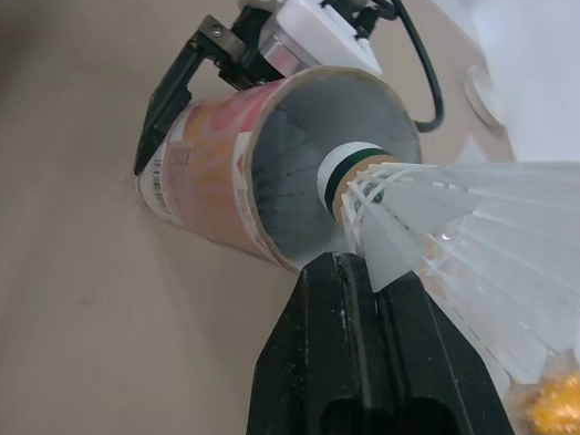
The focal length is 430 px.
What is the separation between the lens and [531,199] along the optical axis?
89 mm

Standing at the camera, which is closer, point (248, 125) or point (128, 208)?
point (248, 125)

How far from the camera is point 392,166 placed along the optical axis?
10.0 cm

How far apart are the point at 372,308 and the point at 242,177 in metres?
0.063

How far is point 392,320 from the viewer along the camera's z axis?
2.55 inches

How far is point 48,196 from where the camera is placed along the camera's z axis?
22.4 cm

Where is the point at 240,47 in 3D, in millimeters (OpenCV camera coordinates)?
(-24, -83, 213)

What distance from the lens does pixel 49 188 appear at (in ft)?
0.742

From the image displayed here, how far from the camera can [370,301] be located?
0.070 metres

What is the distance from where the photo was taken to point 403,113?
14.3 centimetres

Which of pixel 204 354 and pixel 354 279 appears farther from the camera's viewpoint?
pixel 204 354

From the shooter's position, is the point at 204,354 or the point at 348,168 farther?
the point at 204,354

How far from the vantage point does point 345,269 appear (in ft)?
0.249

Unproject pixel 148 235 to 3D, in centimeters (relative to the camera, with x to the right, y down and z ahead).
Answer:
(-8.0, 1.0, 24.9)

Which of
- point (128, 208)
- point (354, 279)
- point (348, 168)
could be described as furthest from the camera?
point (128, 208)

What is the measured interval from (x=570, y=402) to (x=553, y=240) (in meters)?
0.425

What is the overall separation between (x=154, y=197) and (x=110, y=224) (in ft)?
0.110

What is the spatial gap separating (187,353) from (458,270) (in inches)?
6.95

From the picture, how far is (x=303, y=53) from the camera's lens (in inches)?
6.86

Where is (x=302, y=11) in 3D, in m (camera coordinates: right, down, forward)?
(0.005, -0.079, 0.166)

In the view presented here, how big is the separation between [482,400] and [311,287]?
0.030 meters

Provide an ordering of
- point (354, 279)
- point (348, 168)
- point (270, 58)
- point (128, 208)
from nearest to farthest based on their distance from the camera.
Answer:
point (354, 279)
point (348, 168)
point (270, 58)
point (128, 208)
